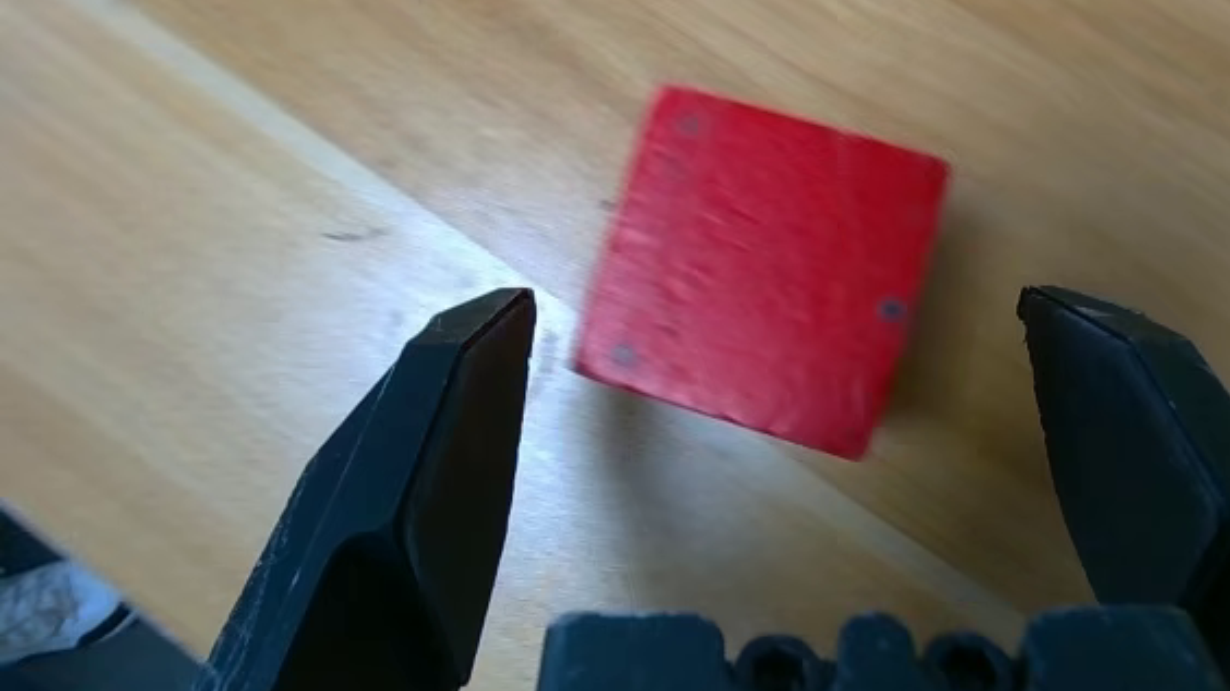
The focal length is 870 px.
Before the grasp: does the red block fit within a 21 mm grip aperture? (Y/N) N
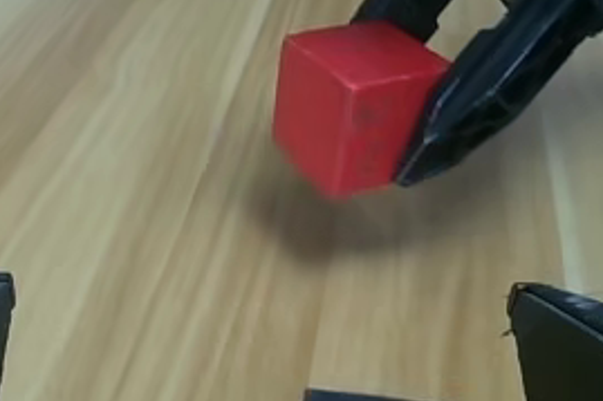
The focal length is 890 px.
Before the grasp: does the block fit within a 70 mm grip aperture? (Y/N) Y
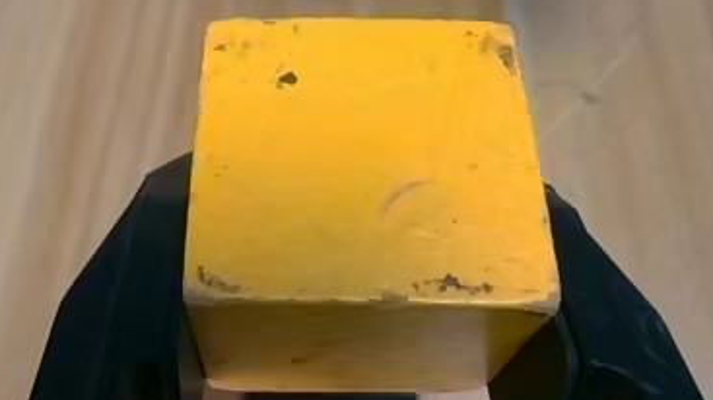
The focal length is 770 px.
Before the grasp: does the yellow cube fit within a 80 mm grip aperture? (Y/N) Y
